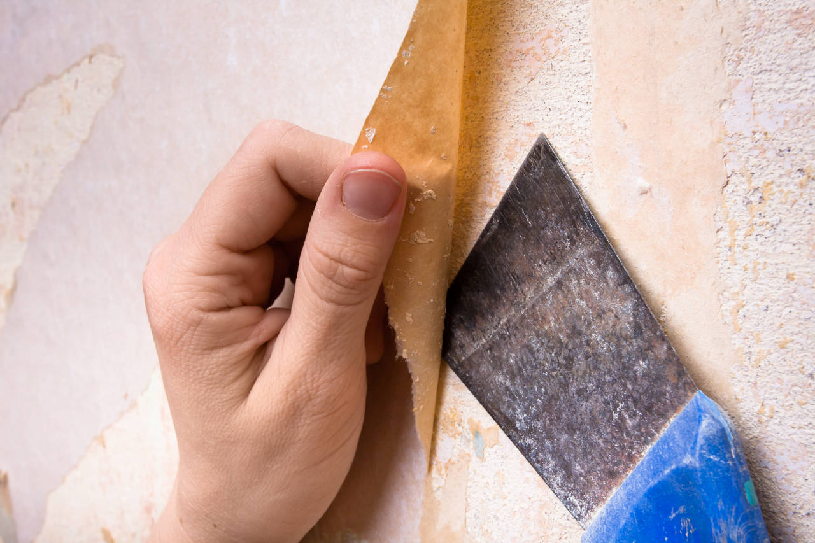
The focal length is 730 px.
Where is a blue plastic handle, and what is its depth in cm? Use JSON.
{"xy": [686, 487], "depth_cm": 20.1}
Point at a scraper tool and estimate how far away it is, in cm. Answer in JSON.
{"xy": [593, 373], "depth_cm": 22.7}
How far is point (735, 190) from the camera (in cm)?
20.4
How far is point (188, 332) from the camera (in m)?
0.258
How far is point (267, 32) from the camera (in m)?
0.337
